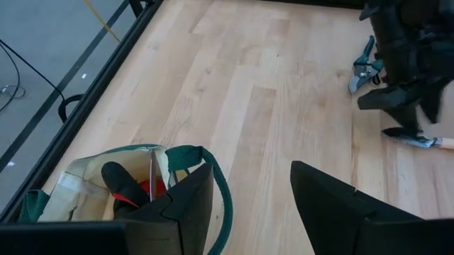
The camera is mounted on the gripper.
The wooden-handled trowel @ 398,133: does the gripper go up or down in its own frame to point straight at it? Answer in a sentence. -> In the gripper frame, the vertical direction toward the wooden-handled trowel @ 398,133 is down.
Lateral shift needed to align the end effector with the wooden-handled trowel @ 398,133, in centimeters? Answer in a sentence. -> The arm's lateral step to align the jaws with the wooden-handled trowel @ 398,133 is 27.2 cm to the right.
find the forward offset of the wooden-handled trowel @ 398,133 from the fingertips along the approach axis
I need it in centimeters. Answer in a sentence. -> Along the tool axis, the wooden-handled trowel @ 398,133 sits beyond the tool tip by 25.9 cm.
